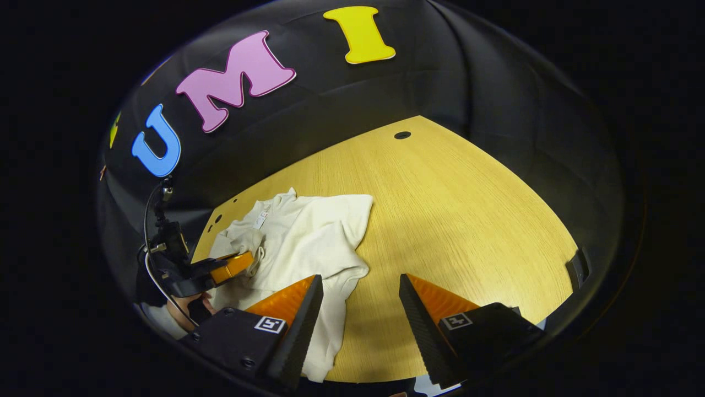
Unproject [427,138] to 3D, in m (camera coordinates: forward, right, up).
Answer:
(0.460, 0.220, 0.219)

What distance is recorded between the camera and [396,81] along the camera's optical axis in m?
0.461

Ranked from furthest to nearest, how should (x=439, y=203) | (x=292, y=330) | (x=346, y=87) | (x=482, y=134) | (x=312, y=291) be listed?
1. (x=482, y=134)
2. (x=346, y=87)
3. (x=439, y=203)
4. (x=312, y=291)
5. (x=292, y=330)

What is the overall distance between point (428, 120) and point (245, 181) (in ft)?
2.635

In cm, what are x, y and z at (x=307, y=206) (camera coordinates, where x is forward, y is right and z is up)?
(35.2, -9.3, -0.8)

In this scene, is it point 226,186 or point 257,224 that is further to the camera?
point 226,186

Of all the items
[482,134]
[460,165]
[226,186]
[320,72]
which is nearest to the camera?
[460,165]

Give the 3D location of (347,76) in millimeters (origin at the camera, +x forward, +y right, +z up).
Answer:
(417, -17, 448)

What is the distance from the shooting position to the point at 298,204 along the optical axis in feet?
1.436

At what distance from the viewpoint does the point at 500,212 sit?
221 millimetres

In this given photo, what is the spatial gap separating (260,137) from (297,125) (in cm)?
14.2

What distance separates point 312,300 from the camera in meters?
0.105

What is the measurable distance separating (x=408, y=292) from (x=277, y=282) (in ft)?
0.834

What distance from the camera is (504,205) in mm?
225

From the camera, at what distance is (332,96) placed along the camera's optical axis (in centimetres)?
47.0

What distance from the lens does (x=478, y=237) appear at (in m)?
0.215

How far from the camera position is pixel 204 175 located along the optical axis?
1.800ft

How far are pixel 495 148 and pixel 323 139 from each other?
2.241ft

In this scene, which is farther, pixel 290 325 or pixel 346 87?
pixel 346 87

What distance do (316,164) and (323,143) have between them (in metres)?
0.115

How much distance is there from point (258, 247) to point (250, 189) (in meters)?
0.463

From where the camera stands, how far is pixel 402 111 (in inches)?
22.85

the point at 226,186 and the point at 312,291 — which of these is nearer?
the point at 312,291
